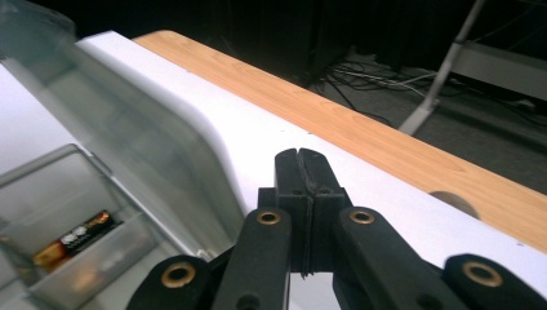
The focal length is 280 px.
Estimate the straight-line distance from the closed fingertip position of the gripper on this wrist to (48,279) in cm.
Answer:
14.3

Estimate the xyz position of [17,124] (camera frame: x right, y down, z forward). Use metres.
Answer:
(-0.270, -0.033, 0.293)

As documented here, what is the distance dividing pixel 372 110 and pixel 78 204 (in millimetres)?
1522

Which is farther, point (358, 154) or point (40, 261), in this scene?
point (358, 154)

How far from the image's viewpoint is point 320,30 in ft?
4.494

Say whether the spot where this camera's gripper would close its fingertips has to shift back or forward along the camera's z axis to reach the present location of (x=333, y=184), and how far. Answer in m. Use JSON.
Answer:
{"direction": "back", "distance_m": 0.028}

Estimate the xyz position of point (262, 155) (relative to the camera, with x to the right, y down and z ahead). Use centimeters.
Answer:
(-1.0, 0.0, 27.7)

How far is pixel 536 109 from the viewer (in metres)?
1.561

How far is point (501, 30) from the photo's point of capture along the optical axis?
1.300m

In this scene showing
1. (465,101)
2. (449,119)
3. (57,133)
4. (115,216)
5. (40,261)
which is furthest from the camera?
(465,101)

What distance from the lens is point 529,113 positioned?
1.562m

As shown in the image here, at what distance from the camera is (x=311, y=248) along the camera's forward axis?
0.263 feet

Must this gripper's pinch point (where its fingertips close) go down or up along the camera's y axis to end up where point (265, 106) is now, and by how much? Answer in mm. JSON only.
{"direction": "up", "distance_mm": 73}

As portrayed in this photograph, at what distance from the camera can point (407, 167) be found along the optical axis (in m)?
0.303

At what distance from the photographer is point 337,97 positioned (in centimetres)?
158.9

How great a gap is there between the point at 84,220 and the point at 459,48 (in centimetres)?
153.6

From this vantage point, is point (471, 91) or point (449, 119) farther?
point (471, 91)

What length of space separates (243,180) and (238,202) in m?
0.024

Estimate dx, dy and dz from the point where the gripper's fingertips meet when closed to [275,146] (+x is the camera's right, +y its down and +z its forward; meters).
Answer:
(-0.006, -0.018, 0.174)

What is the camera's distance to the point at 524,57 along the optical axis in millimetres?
1184

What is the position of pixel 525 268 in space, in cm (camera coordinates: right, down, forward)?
(18.8, 8.3, 20.7)

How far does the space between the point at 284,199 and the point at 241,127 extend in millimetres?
235

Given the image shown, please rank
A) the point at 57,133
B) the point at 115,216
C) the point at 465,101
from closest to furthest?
1. the point at 115,216
2. the point at 57,133
3. the point at 465,101

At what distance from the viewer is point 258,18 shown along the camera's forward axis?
1.416 metres

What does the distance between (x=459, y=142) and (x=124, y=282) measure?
1.546 m

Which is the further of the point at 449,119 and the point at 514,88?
the point at 449,119

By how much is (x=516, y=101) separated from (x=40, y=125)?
2.105 m
